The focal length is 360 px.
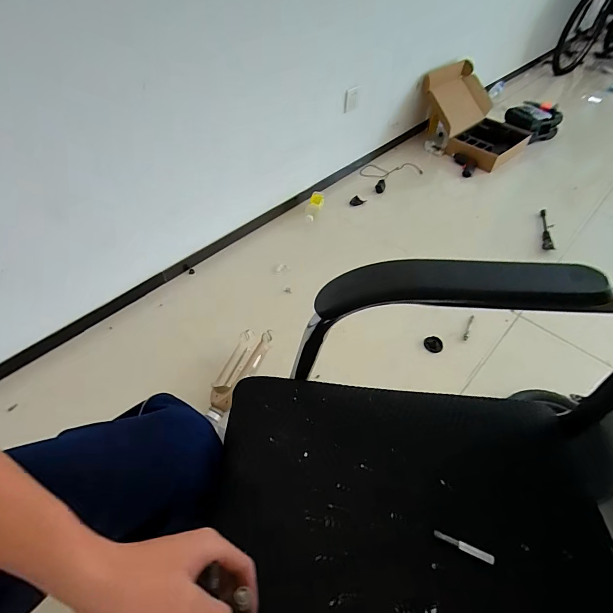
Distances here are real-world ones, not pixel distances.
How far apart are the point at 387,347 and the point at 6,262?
1.02 metres

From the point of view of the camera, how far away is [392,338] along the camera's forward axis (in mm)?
1141

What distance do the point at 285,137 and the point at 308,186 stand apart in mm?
387

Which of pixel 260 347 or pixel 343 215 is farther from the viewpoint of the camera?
pixel 343 215

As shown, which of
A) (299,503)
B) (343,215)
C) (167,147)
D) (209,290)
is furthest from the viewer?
(343,215)

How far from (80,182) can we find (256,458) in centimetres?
65.0

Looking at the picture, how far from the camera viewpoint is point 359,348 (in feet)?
3.83

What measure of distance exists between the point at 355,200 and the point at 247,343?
84.8cm

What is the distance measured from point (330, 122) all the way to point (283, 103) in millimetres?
511

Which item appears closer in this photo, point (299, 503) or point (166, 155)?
point (299, 503)

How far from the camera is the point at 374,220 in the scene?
4.891ft

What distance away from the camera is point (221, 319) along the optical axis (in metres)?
1.17

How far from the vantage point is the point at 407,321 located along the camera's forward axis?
1121 millimetres

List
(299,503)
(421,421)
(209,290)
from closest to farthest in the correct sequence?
(299,503) → (421,421) → (209,290)

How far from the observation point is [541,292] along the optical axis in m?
0.34

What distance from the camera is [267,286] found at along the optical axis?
1.25 m

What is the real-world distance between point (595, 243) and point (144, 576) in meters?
1.86

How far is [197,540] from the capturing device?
0.29 m

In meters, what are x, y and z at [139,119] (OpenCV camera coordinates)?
(-0.284, -0.318, 0.608)

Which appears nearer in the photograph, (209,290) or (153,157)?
(153,157)

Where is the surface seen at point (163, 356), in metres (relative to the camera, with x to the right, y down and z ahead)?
(-0.435, 0.152, 1.101)

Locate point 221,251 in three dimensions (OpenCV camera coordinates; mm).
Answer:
(-313, -204, 1333)

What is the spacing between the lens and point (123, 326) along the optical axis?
1112mm
